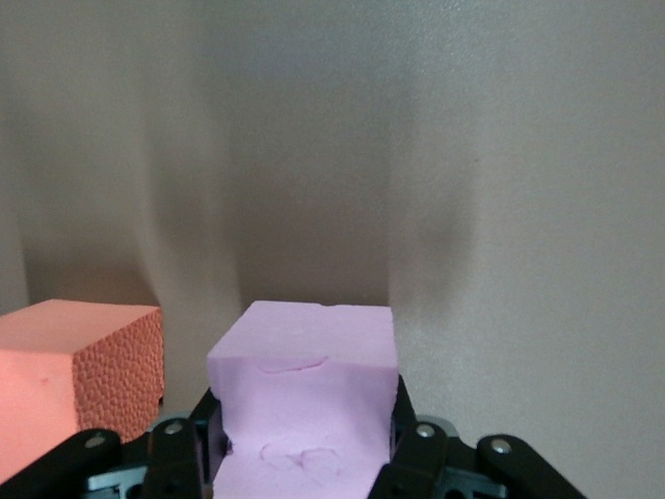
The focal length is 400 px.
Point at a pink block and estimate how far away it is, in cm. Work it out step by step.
Pixel: (303, 374)
Edges: (220, 400), (394, 400)
Size in the image = 394 - 220 = 174 px
True size ≈ 5.6 cm
Depth = focal length * true size / size in the image = 400 * 5.6 / 174 = 12.9 cm
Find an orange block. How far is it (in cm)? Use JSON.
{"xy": [81, 364], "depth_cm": 15.0}
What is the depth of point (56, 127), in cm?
19.2
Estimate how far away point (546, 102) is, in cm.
16.3
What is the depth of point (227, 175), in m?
0.185
